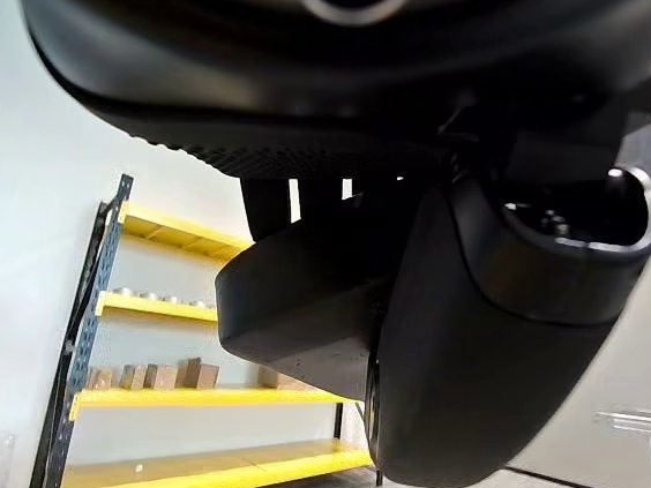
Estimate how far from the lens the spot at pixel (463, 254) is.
0.06 m

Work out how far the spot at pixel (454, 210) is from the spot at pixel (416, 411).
0.05 m

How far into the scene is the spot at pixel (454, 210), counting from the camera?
0.07 m

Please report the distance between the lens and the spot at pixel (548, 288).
0.06 m

